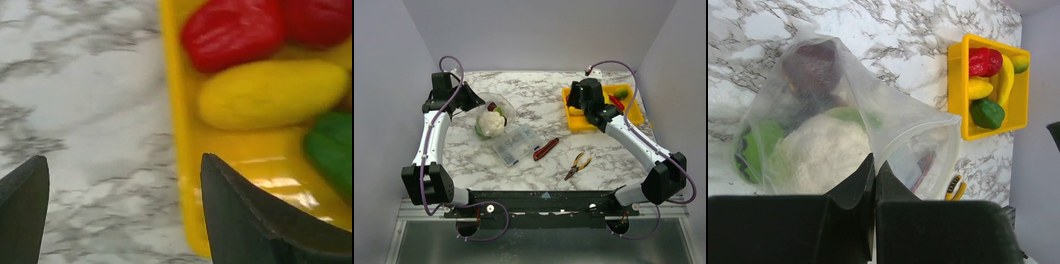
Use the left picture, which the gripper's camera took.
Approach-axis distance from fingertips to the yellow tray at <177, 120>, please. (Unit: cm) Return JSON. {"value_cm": 11.9}
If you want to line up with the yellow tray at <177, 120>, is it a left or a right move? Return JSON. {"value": "right"}
